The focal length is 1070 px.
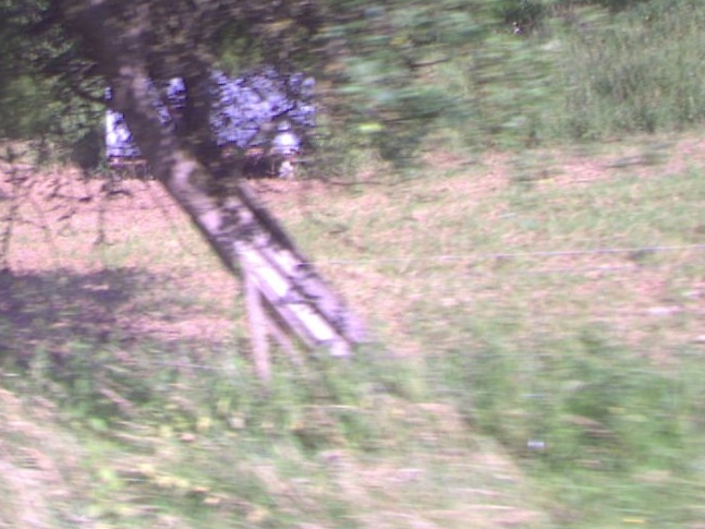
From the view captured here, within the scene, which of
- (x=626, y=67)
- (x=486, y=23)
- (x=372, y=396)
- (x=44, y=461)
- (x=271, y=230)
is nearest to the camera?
(x=44, y=461)

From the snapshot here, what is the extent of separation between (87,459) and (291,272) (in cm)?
232

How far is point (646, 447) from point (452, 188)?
16.3m

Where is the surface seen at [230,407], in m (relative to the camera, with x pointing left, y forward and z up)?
(0.66, 5.65, -0.73)

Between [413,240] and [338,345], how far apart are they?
9.44 meters

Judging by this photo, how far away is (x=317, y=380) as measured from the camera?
18.6 ft

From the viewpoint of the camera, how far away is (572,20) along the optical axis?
539cm

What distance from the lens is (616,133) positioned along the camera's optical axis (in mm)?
24279

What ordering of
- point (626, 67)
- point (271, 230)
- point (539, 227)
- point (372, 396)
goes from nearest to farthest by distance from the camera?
1. point (372, 396)
2. point (271, 230)
3. point (539, 227)
4. point (626, 67)

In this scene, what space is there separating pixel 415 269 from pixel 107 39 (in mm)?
8287

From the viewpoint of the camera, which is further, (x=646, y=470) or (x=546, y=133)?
(x=546, y=133)

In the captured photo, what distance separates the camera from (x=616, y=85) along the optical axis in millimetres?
25561

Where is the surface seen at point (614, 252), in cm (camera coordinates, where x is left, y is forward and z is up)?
(-298, 1333, 12)

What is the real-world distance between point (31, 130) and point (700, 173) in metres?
13.8

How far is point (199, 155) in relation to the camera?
693 cm

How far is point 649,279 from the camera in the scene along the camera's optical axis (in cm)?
1168

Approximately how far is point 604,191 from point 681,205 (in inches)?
79.9

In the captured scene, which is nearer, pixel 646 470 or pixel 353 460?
pixel 646 470

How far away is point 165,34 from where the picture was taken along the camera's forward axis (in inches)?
199

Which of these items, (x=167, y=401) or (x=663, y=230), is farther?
(x=663, y=230)

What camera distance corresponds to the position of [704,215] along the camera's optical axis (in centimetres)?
1449

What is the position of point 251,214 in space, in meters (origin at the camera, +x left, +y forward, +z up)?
(0.64, 6.65, 0.30)

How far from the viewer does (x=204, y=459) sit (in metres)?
5.00
